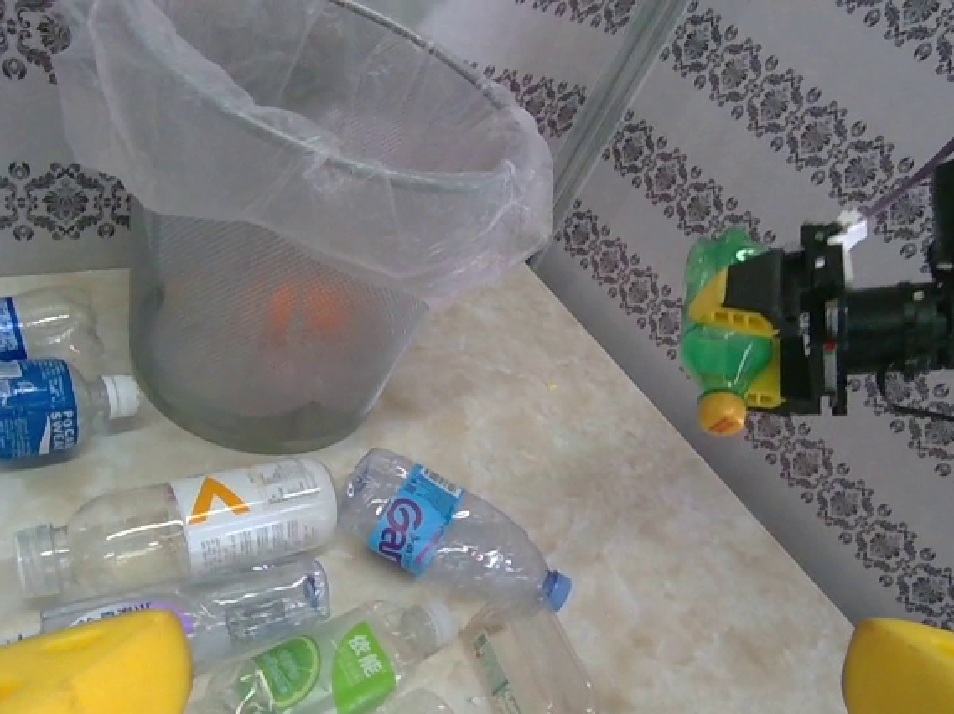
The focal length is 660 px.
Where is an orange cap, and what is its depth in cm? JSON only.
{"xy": [721, 409], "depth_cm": 43.2}
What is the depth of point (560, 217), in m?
0.922
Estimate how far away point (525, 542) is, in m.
0.529
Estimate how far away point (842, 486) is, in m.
0.740
